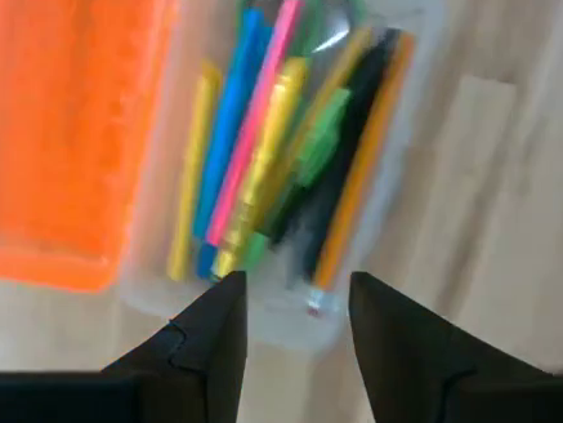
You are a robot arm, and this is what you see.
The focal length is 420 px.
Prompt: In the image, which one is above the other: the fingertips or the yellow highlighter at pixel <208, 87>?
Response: The yellow highlighter at pixel <208, 87>.

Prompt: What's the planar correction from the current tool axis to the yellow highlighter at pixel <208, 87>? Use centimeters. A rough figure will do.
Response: Left 4 cm, up 5 cm.

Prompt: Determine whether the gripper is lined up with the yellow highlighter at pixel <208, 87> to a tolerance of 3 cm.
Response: No.

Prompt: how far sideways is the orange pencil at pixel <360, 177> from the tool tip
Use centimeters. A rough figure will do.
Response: Right 5 cm.

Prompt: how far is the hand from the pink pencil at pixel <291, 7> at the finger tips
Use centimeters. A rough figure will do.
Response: 18 cm.

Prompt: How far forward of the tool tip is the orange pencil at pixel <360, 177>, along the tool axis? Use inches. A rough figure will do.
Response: 6 in.

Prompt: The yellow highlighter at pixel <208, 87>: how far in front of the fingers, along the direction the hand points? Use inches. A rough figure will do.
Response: 6 in.

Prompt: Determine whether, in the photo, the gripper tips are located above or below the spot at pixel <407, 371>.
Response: Above.

